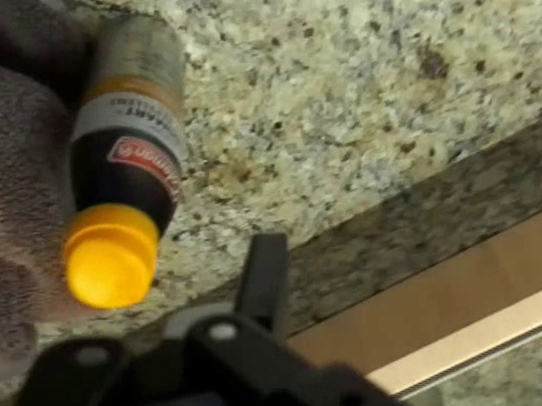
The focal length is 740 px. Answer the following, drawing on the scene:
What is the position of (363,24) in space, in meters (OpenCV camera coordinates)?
(0.056, -0.108, 0.440)

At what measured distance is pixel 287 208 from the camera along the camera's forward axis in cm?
51.8

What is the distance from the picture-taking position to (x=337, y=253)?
20.07 inches

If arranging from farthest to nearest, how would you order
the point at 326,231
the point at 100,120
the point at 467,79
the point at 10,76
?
the point at 326,231
the point at 467,79
the point at 10,76
the point at 100,120

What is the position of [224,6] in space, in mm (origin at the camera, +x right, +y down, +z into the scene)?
(-26, -114, 429)

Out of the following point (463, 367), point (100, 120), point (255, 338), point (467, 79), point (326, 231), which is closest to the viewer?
point (255, 338)

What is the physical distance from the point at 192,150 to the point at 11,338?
153 mm

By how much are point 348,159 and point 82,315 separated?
19.5 cm

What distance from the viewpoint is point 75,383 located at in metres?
0.105

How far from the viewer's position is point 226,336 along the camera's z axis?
0.115m

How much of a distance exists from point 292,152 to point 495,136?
142 mm

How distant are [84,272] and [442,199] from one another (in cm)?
27.7

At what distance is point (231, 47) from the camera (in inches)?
17.50

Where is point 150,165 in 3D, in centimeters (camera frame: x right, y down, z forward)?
(-5.0, -1.6, 31.7)

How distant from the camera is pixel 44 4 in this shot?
1.308 feet

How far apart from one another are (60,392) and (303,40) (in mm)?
365

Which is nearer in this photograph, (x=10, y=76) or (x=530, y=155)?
(x=10, y=76)

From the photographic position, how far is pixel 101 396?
103 millimetres

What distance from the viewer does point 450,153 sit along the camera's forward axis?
1.649 feet

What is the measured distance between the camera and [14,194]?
36.1 cm

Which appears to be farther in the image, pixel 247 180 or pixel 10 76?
pixel 247 180

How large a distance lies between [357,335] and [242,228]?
0.404 ft

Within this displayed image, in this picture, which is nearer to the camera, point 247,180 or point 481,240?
point 481,240
